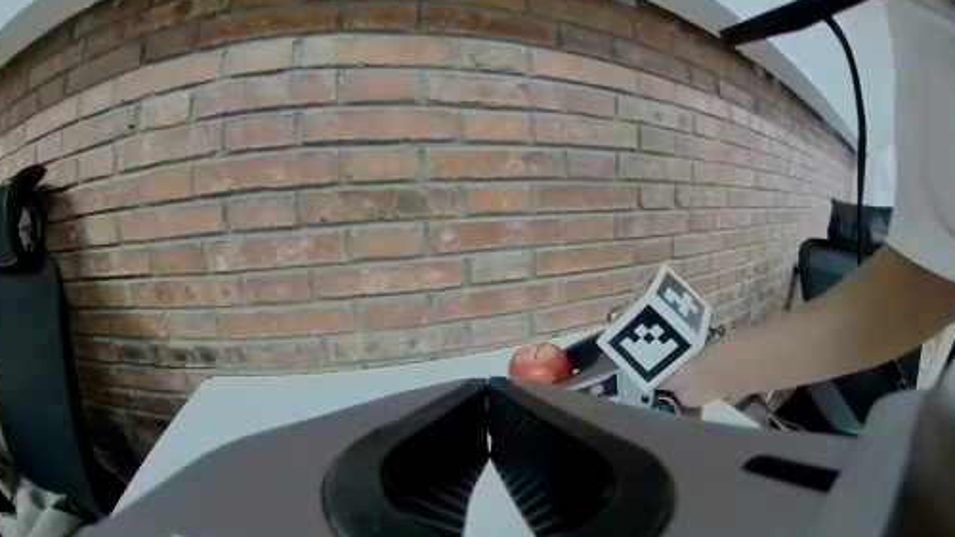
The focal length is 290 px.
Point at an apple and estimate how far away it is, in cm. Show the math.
Location: (541, 364)
Opposite edges: (509, 363), (572, 363)
Apparent size = 572 - 509 = 63 px
Actual size: about 7.3 cm
Depth = focal length * actual size / apparent size = 290 * 7.3 / 63 = 33.6 cm
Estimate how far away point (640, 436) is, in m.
0.063
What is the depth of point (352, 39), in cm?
34.7
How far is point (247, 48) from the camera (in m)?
0.300
